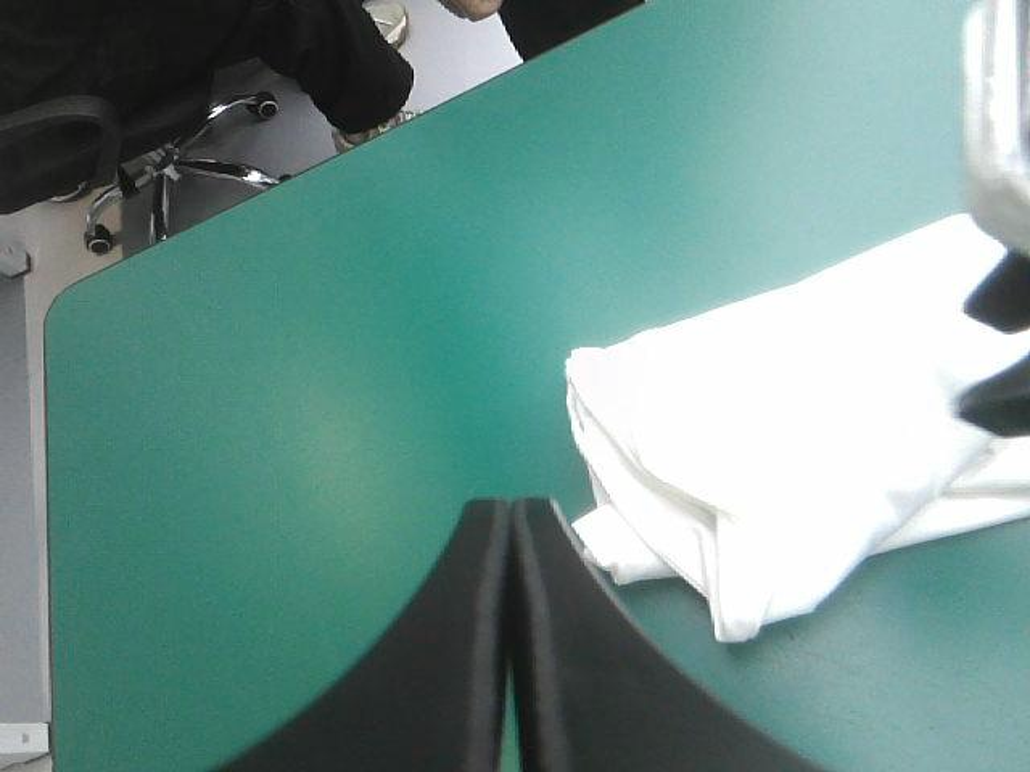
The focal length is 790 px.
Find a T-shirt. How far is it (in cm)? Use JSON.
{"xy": [789, 452], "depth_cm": 44.4}
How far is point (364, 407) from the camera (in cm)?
54.5
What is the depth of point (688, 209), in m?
0.54
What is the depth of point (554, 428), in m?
0.50
